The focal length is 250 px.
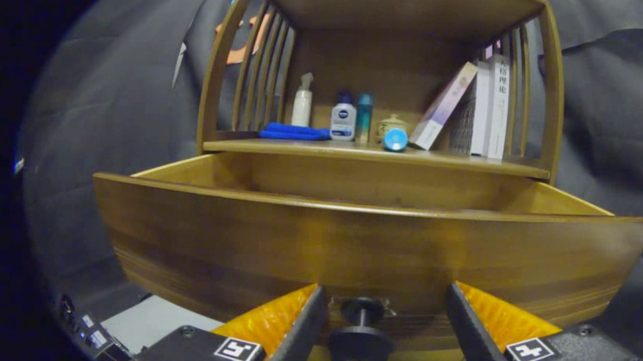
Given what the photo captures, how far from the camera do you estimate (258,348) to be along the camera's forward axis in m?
0.070

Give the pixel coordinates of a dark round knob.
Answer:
(360, 337)

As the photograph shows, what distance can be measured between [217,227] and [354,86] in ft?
1.924

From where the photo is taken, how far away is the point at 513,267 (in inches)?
4.51

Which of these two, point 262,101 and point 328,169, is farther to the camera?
point 262,101

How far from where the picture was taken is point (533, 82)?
68.6cm

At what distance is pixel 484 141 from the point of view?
0.430 m

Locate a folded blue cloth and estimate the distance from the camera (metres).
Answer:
(294, 132), 0.533 metres

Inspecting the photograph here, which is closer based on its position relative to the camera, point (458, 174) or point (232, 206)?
point (232, 206)

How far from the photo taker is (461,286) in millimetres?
119

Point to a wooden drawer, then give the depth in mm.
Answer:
(369,253), 133 mm

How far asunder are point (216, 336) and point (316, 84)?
677 millimetres

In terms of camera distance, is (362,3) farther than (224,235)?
Yes

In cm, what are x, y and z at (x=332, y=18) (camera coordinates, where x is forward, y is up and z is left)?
(51.4, 47.4, 1.0)

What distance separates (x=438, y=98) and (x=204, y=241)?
0.547m

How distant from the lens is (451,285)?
0.404ft

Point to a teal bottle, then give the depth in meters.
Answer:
(364, 115), 0.608 meters

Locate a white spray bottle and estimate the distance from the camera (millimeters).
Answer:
(303, 101), 612 millimeters

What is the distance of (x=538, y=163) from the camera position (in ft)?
0.924

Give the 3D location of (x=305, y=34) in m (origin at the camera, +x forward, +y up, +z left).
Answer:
(0.618, 0.484, 0.082)

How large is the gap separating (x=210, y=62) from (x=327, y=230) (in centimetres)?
36.7

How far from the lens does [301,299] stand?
0.126 meters
